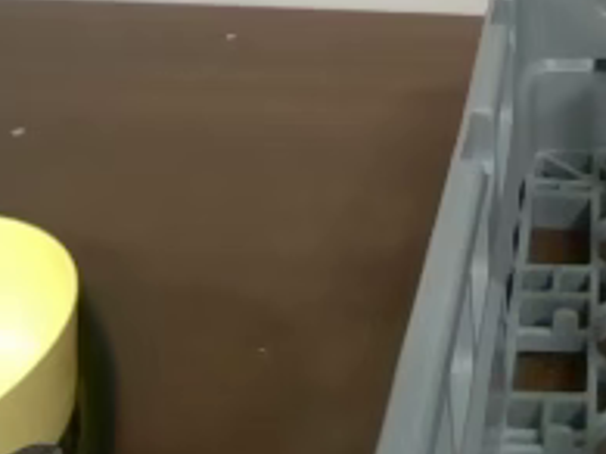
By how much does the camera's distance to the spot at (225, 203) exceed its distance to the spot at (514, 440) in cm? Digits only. 16.3
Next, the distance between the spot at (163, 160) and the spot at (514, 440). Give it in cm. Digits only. 25.8
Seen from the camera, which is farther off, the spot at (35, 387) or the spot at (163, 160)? spot at (163, 160)
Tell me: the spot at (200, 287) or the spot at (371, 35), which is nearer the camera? spot at (200, 287)
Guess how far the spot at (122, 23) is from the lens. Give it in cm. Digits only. 65.5
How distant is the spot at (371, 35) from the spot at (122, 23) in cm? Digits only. 15.6
